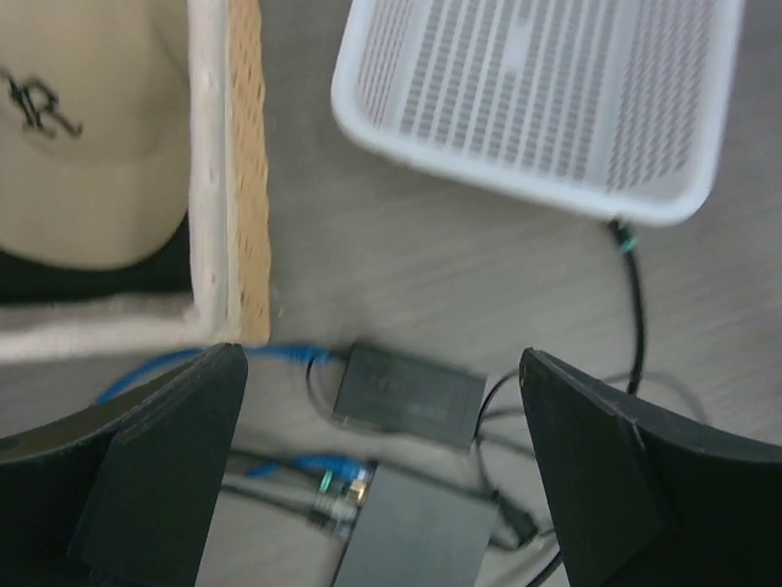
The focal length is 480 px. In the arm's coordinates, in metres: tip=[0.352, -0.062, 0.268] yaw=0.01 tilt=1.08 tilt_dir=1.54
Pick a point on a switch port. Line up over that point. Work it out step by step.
Switch port: at (354, 495)
Where the gripper would land: (362, 378)
Offset right in the picture: about -0.005 m
Offset up in the picture: about -0.090 m
Picture right, in the arm's axes = (cos(yaw), sin(yaw)) = (cos(0.01), sin(0.01)) = (1.000, 0.010)
Picture up, in the arm's axes = (-sin(yaw), cos(yaw)) = (-0.010, 1.000)
Move = offset right * picture right + offset up * picture up = -0.005 * (1.000, 0.010) + (-0.090) * (-0.010, 1.000) = (-0.004, -0.090) m
Target = tip + move = (0.352, -0.062) + (-0.004, -0.090) = (0.348, -0.152) m
Length of the move = sqrt((-0.004)^2 + (-0.090)^2) = 0.090 m
Already lined up (within 0.02 m)? 0.090 >= 0.02, so no
